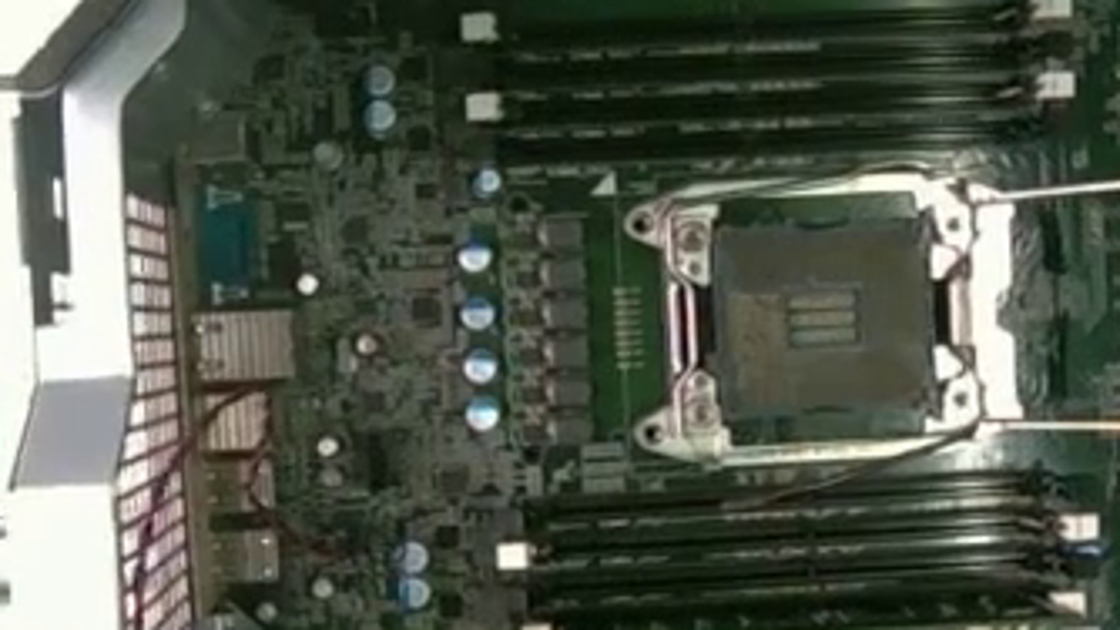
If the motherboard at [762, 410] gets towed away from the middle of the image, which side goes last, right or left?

Left.

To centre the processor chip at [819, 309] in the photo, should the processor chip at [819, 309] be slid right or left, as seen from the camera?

Left.

